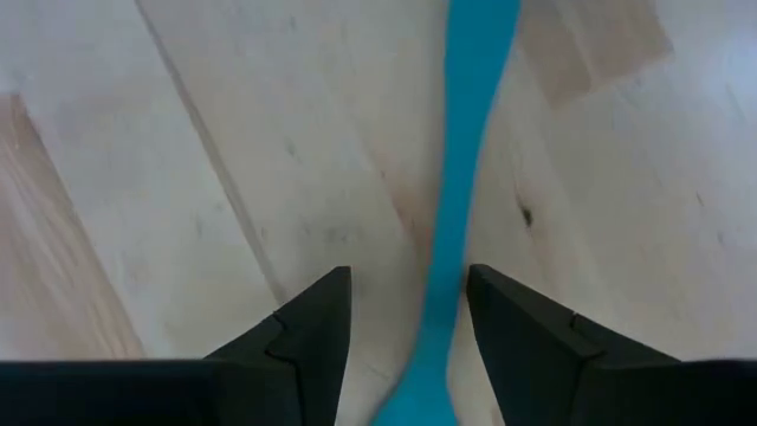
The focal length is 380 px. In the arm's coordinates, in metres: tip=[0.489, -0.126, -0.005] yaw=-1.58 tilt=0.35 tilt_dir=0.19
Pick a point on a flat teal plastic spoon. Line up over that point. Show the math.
Flat teal plastic spoon: pixel (455, 207)
Spot straight below the gripper: (416, 281)
Error right in the image: about 0.011 m
Error up in the image: about 0.021 m
Image right, in the arm's axes = (cos(yaw), sin(yaw)) = (cos(-1.58), sin(-1.58)) = (-0.009, -1.000)
Image up, in the arm's axes = (-sin(yaw), cos(yaw)) = (1.000, -0.009)
Move = error right * image right + error up * image up = 0.011 * (-0.009, -1.000) + 0.021 * (1.000, -0.009) = (0.021, -0.011) m
Goal = tip + move = (0.489, -0.126) + (0.021, -0.011) = (0.510, -0.137) m
Distance to move = sqrt(0.021^2 + (-0.011)^2) = 0.024 m
Lined up already (within 0.02 m)? 0.024 >= 0.02, so no
